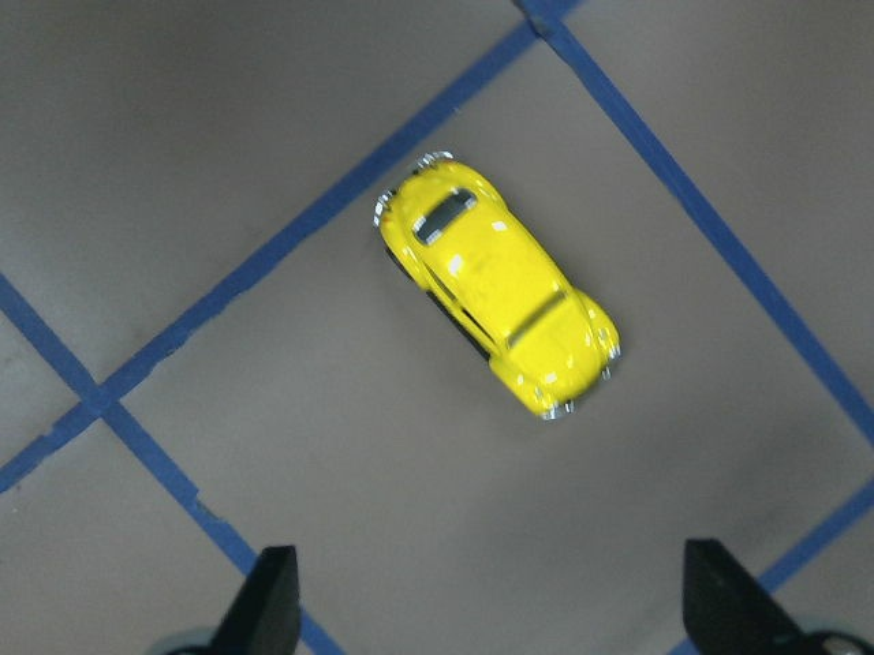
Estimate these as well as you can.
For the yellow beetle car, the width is 0.043 m.
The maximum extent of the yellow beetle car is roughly 0.108 m.
